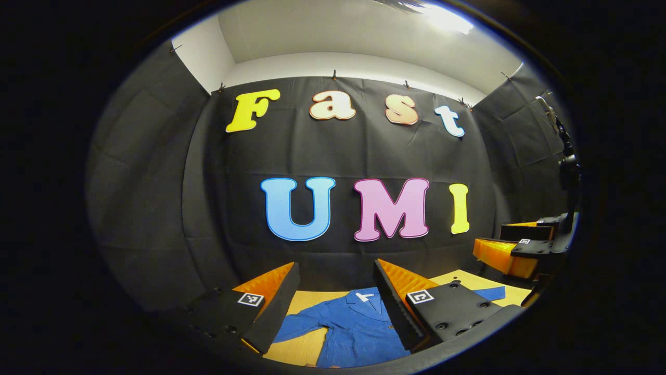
Estimate the camera's range to the spot at pixel (221, 150). [millimeters] Leave out the unit.
735

distance camera the spot at pixel (359, 202)
[millimeters] Leave out the unit.
729

Is the spot at pixel (338, 193) at less than 300 millimeters from the camera?
no

Estimate, in the real 3D scene, the distance from the spot at pixel (283, 87) to the spot at pixel (338, 193). [millimeters] Leave out the unit.
776

